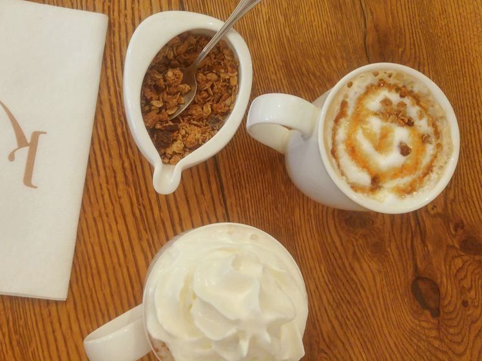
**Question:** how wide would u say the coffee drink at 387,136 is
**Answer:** Somewhere near 8.0 cm.

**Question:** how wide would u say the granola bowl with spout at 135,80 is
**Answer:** Somewhere near 7.8 cm.

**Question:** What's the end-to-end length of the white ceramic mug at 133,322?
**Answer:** Looks like 13.1 cm.

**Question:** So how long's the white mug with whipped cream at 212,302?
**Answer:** 12.5 cm.

